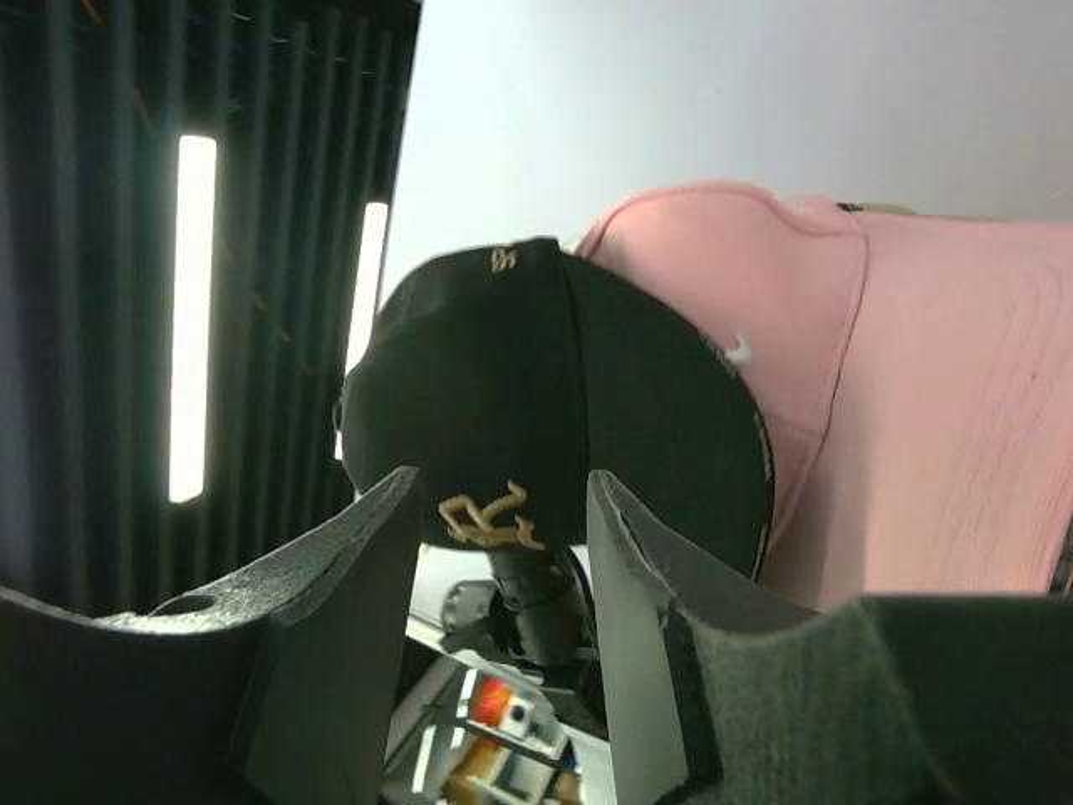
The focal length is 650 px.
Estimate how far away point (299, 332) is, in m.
2.647
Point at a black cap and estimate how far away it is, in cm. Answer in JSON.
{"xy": [520, 369], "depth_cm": 26.9}
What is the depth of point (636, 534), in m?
0.102
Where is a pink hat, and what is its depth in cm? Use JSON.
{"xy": [899, 344], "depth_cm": 20.7}
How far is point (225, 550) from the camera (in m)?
2.698
